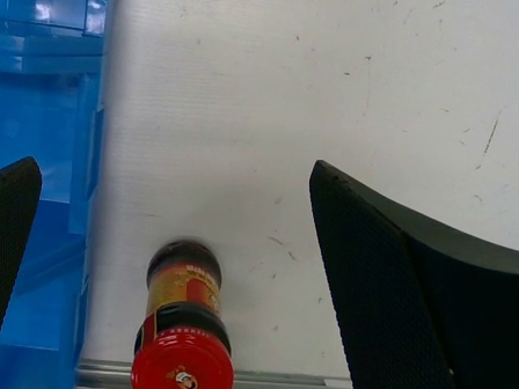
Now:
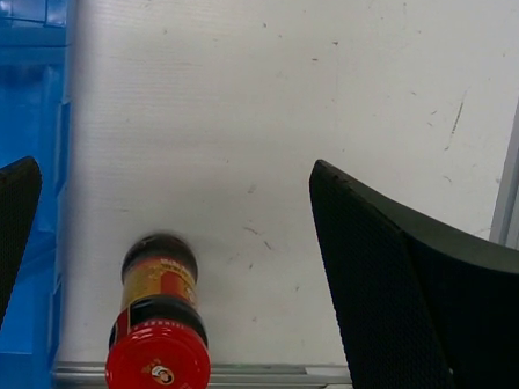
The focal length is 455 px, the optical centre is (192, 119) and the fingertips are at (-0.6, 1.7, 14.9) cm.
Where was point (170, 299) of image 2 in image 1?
[195, 306]
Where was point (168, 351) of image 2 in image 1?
[193, 358]
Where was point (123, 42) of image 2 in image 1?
[157, 50]
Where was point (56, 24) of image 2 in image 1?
[94, 34]
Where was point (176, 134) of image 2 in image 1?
[206, 143]
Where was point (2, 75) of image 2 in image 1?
[40, 80]
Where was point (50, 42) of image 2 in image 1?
[88, 51]
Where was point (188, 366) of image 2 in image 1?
[211, 374]
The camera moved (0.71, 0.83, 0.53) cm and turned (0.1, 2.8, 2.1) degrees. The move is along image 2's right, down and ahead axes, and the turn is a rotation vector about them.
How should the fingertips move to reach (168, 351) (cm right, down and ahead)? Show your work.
In image 1: (193, 358)
Lens distortion: small
Without the rotation = (193, 358) rotated by (-0.1, -2.8, -2.1) degrees = (180, 359)
Disparity in x = 180 − 168 = 12 px
Pixels from centre = 180 − 192 = -12 px
Depth = (focal length × move right − pixels from centre × move ahead) ÷ disparity = (455 × 0.71 − (-12) × 0.53) ÷ 12 = (323.05 − (-6.36)) ÷ 12 = 329.41 ÷ 12 = 27.5 cm
Right of the camera = (x − centre x) × depth ÷ focal length = (168 − 192) × 27.5 ÷ 455 = -1.5 cm
Down from the camera = (y − centre y) × depth ÷ focal length = (351 − 119) × 27.5 ÷ 455 = 14.0 cm
Offset = (right, down, depth) − fingertips = (-1.5, 14.0, 27.5) − (-0.6, 1.7, 14.9) = (-0.9, 12.3, 12.6) cm
Between the fingers? no
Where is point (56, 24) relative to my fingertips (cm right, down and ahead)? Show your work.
In image 1: (94, 34)
Lens distortion: small
Without the rotation = (94, 34) rotated by (-0.1, -2.8, -2.1) degrees = (67, 38)
Disparity in y = 38 − 24 = 14 px
Pixels from centre = 38 − 119 = -81 px
Depth = (focal length × move down − pixels from centre × move ahead) ÷ disparity = (455 × 0.83 − (-81) × 0.53) ÷ 14 = (377.65 − (-42.93)) ÷ 14 = 420.58 ÷ 14 = 30.0 cm
Right of the camera = (x − centre x) × depth ÷ focal length = (56 − 192) × 30.0 ÷ 455 = -9.0 cm
Down from the camera = (y − centre y) × depth ÷ focal length = (24 − 119) × 30.0 ÷ 455 = -6.3 cm
Offset = (right, down, depth) − fingertips = (-9.0, -6.3, 30.0) − (-0.6, 1.7, 14.9) = (-8.4, -8.0, 15.1) cm
Between the fingers? no
